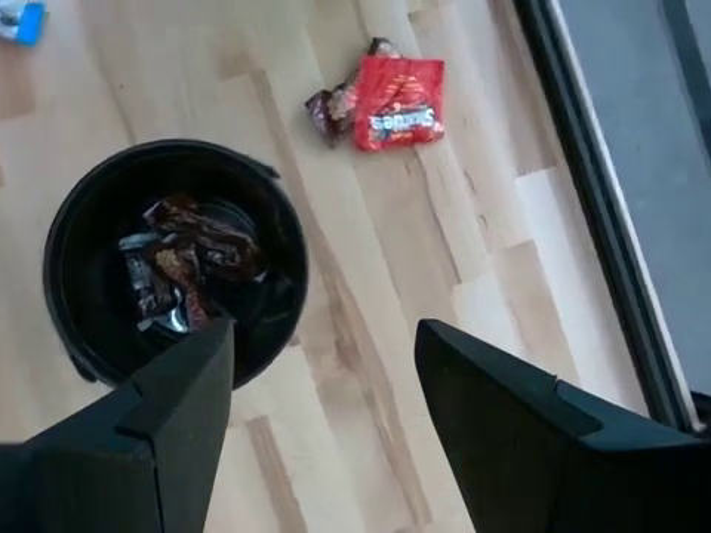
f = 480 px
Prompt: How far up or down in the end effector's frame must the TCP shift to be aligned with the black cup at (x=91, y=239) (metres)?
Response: 0.038 metres down

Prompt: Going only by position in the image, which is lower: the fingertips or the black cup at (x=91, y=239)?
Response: the fingertips

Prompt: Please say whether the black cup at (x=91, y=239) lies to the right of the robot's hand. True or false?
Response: false

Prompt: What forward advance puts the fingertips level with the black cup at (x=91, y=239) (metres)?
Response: ~0.198 metres

